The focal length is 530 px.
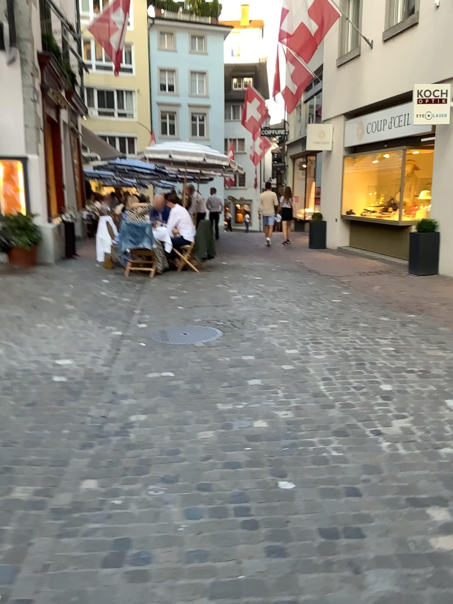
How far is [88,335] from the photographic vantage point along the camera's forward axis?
4.98 m

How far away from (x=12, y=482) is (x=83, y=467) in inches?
13.1

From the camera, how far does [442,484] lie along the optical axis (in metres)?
2.49

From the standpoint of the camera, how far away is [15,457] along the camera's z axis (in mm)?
2749

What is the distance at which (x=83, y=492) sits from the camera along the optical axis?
8.06 feet

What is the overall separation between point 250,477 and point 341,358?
2004mm

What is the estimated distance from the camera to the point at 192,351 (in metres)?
4.58

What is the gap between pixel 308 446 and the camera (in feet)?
9.34

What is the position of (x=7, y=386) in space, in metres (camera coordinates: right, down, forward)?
(-1.51, 0.58, 3.69)

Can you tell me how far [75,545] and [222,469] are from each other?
2.62 ft

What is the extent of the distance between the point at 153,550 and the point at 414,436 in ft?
5.32

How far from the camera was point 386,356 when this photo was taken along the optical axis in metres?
4.44

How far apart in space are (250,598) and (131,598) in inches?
15.7

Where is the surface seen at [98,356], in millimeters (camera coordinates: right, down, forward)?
(-1060, 449, 4430)

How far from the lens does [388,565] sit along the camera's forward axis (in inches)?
76.8

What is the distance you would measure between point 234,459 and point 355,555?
2.85ft

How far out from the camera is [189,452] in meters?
2.84

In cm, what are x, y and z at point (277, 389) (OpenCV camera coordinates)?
(36, 60, 371)
